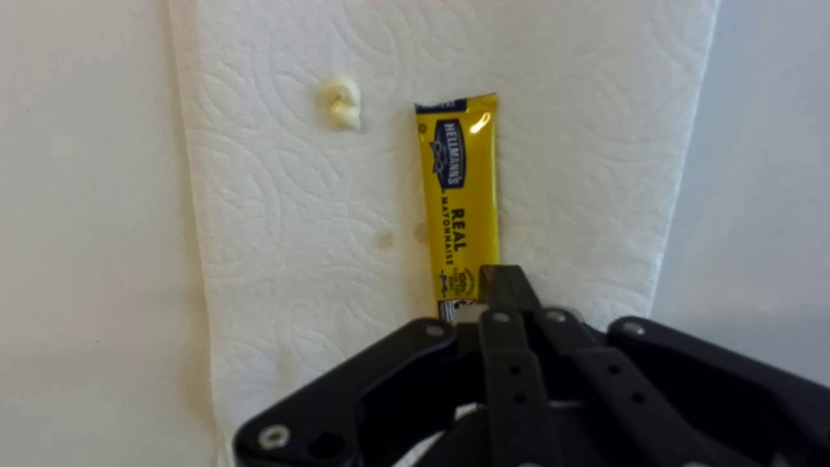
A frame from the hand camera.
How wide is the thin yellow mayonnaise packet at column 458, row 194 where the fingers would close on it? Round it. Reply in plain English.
It measures about 3 cm.
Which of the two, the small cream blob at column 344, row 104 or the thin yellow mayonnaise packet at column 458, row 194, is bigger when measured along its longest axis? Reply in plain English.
In real life, the thin yellow mayonnaise packet.
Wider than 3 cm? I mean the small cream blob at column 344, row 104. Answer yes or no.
No
